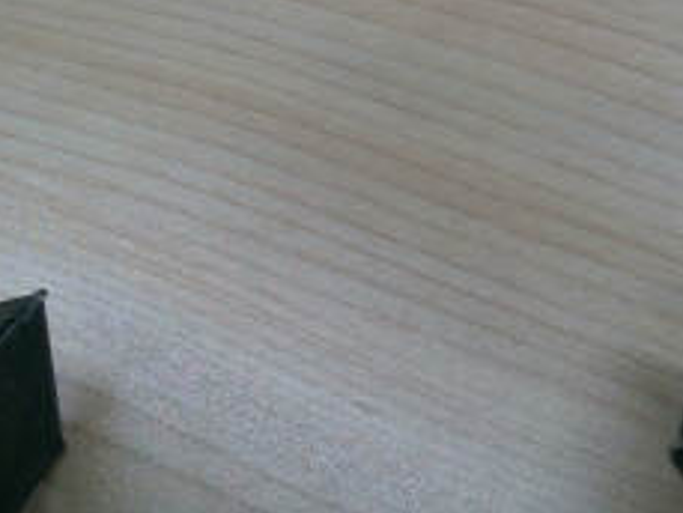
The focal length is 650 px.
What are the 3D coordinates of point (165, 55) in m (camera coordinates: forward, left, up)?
(0.144, 0.039, 0.045)

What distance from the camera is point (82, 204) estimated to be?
12.5 cm

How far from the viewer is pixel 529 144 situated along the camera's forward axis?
0.449 ft

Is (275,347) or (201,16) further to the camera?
(201,16)

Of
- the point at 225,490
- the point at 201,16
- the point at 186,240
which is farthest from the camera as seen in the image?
the point at 201,16

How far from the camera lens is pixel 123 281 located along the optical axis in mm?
118

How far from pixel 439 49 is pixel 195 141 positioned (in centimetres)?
5.9

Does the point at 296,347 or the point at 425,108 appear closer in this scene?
the point at 296,347

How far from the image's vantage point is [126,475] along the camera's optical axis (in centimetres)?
10.2

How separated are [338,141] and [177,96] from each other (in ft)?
0.120

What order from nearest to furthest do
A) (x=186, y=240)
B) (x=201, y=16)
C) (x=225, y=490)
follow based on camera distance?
(x=225, y=490), (x=186, y=240), (x=201, y=16)

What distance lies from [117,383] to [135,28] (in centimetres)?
8.4

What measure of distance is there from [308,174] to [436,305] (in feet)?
0.121

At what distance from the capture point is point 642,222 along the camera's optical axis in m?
0.129

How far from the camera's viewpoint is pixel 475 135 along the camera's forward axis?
0.450 ft

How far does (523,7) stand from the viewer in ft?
0.510

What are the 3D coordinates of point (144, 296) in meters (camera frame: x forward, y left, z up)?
(0.117, 0.036, -0.007)

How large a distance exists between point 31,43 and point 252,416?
10.1 centimetres

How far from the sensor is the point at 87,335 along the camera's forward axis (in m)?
0.113

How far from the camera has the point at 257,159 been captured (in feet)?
0.434

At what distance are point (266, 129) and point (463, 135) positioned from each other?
4.1 centimetres

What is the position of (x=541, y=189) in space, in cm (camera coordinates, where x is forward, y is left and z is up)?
(13.1, -4.0, 1.3)

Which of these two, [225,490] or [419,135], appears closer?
[225,490]
